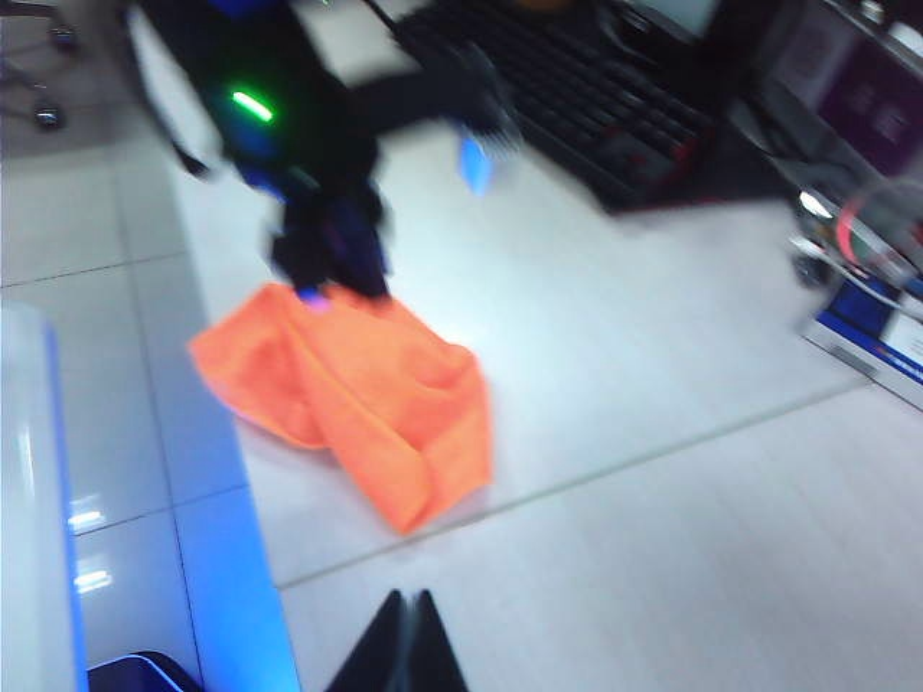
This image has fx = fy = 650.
sideways alignment to the orange microfibre rag - Left: 8 cm.
tool tip to the orange microfibre rag along axis - 30 cm.
